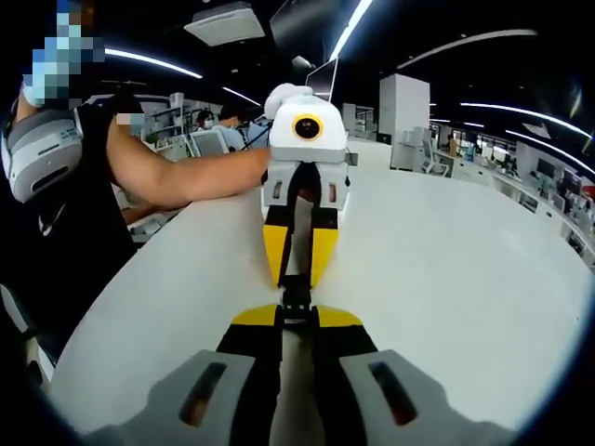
Q1. From the camera, how far is the buckle at (x=297, y=299) (cm)?
A1. Approx. 13.2 centimetres.

Q2. Would you say the spot at pixel (x=404, y=243) lies more than 9 centimetres from where the camera is? (Y/N)
A2. Y.

Q3. What's the distance to the spot at pixel (x=276, y=182) from the camera position (cm)?
A3. Approx. 19.0 centimetres.

